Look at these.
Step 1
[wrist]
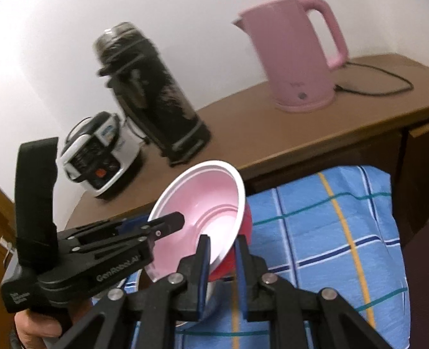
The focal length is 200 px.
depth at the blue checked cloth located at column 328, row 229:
8.5 inches.
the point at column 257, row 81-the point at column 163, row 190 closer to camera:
The point at column 163, row 190.
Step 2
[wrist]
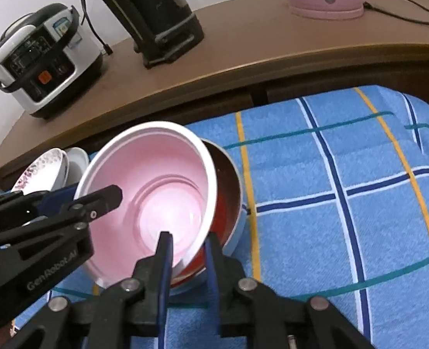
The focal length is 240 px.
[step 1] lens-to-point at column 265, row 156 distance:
12.2 inches.
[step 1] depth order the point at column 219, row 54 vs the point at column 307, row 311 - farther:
The point at column 219, row 54.
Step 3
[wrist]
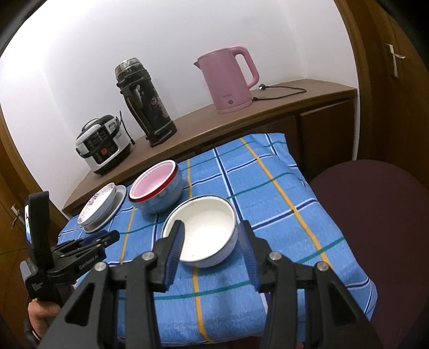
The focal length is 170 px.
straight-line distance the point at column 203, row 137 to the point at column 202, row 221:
11.3 inches.
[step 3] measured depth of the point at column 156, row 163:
19.4 inches.
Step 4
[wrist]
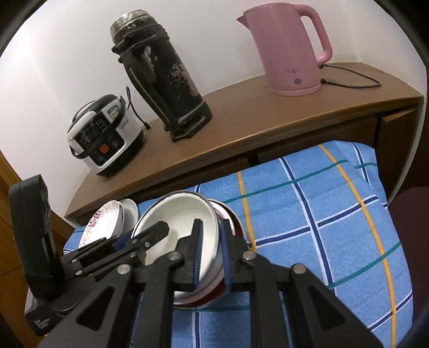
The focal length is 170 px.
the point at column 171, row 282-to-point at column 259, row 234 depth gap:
5.2 inches.
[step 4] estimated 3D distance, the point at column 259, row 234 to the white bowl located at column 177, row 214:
4.1 inches.
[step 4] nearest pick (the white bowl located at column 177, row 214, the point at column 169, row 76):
The white bowl located at column 177, row 214.
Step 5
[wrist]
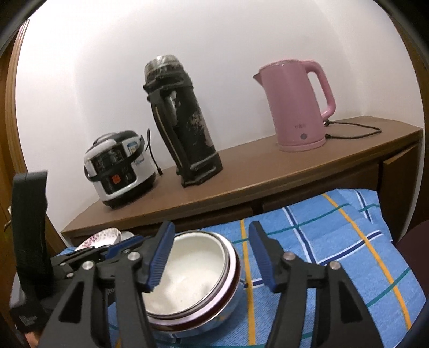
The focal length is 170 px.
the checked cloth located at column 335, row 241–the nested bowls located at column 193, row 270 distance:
7.3 inches.
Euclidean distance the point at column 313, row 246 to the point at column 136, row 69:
33.1 inches.
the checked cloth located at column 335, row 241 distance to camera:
6.1 inches.
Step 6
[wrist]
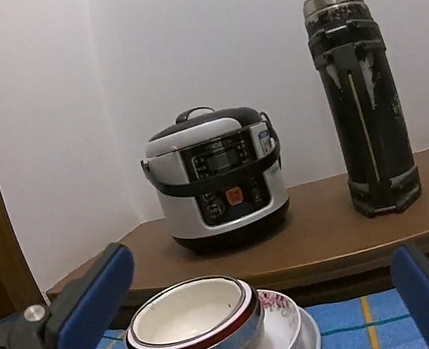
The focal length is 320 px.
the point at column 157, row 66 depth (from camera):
30.6 inches.
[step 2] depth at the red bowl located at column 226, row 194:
6.1 inches.
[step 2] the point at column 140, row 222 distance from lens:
7.5 inches.
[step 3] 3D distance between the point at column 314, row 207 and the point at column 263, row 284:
7.5 inches.
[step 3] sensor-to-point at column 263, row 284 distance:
2.5 inches.
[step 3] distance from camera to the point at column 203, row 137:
18.2 inches.
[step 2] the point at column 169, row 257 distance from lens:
4.1 inches.
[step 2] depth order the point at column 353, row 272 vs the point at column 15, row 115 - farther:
The point at column 15, row 115.
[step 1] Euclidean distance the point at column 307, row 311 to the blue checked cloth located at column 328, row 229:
7.6 inches.
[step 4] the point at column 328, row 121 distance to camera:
8.9 inches.
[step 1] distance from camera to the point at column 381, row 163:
11.2 inches.
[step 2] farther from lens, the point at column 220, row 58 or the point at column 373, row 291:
The point at column 220, row 58.
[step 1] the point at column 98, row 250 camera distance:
4.3 inches.
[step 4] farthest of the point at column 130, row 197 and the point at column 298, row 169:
The point at column 130, row 197.
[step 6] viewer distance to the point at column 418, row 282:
3.1 inches.
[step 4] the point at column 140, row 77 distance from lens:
9.4 inches.
